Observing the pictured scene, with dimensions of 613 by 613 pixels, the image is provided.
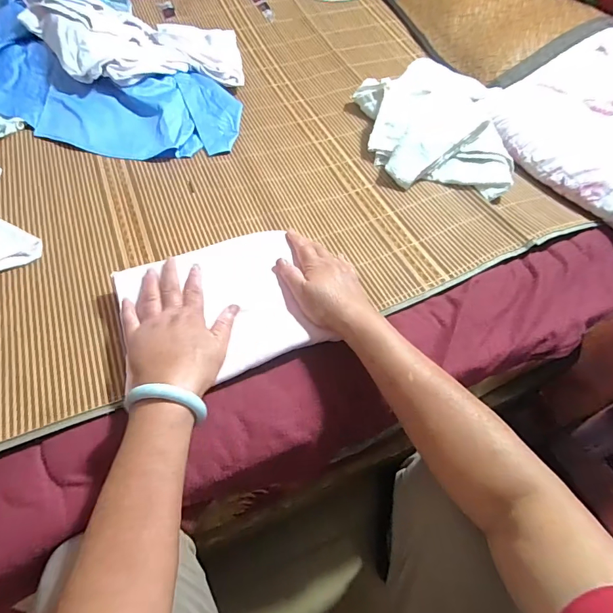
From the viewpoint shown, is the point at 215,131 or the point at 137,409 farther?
the point at 215,131

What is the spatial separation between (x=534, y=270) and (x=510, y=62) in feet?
1.677

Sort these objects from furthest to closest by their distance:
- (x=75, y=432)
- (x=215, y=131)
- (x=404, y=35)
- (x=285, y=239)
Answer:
1. (x=404, y=35)
2. (x=215, y=131)
3. (x=285, y=239)
4. (x=75, y=432)

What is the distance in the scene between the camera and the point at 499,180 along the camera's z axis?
25.38 inches

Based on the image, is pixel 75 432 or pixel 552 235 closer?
pixel 75 432

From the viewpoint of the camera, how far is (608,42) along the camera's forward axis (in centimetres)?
76.0

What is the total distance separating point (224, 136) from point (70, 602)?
2.134 feet

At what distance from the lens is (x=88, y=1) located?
0.744 metres

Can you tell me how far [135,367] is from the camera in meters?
0.412

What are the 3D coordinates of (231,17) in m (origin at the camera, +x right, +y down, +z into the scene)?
(-0.179, -0.686, 0.960)

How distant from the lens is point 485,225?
2.032ft

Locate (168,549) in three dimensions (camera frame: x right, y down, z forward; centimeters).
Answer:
(-11.2, 19.5, 34.1)

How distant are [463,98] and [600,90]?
0.735 ft

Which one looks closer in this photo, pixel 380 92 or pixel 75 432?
pixel 75 432

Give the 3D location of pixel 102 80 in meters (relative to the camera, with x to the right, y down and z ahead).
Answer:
(-0.358, -0.397, 0.711)

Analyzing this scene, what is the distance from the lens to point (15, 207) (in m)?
0.583

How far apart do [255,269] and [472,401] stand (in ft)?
0.940

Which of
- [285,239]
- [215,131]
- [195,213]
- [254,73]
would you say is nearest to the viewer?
[285,239]

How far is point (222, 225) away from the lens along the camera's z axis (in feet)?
2.041

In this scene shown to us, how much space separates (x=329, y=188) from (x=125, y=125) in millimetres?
367

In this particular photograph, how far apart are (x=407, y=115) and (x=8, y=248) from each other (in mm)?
648

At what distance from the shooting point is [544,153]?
673 mm

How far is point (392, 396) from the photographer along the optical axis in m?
0.408
